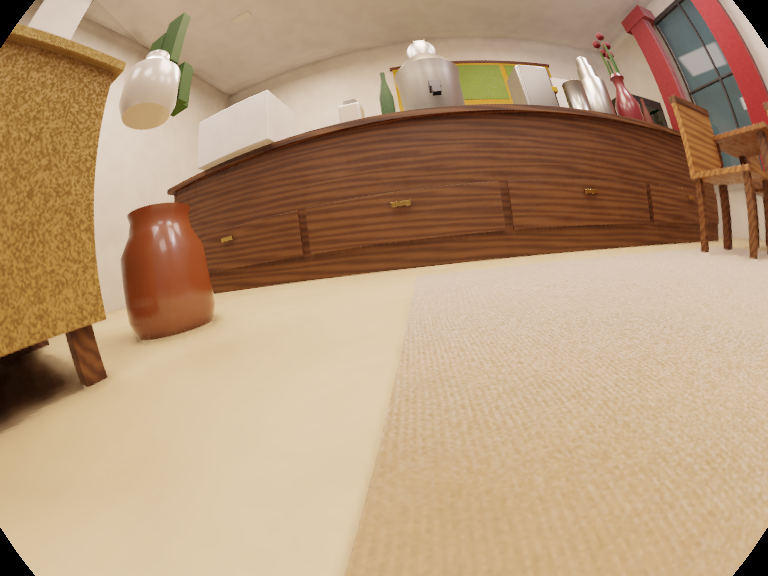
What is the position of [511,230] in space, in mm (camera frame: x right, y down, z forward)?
(823, -371, 1604)

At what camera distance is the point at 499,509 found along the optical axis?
0.369ft

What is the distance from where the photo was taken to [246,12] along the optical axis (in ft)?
6.77

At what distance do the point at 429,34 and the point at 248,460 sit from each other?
18.534 ft

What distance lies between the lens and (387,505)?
132 mm

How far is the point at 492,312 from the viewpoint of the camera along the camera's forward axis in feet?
1.68

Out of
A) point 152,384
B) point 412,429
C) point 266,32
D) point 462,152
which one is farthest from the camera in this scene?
point 266,32

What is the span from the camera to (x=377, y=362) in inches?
15.04

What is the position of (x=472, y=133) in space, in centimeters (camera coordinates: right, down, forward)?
(58.1, -101.4, 152.9)

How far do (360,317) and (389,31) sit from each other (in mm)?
5108

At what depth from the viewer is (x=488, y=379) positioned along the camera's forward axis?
0.27m

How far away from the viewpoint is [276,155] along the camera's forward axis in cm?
173.5

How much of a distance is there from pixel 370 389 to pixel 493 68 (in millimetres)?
5294

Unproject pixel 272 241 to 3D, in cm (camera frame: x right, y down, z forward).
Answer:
(-79.7, -33.2, 182.1)

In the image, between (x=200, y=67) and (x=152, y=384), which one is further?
(x=200, y=67)

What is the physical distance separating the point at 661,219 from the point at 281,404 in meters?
2.69

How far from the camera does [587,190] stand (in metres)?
1.42

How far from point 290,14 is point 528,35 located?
4.15 m

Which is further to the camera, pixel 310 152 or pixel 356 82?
pixel 356 82

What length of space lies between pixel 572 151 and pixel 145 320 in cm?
246.1

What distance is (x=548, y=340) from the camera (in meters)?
0.33

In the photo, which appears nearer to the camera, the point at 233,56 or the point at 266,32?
the point at 266,32

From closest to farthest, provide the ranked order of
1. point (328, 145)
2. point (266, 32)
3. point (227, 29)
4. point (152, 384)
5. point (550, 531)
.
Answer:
point (550, 531), point (152, 384), point (328, 145), point (227, 29), point (266, 32)
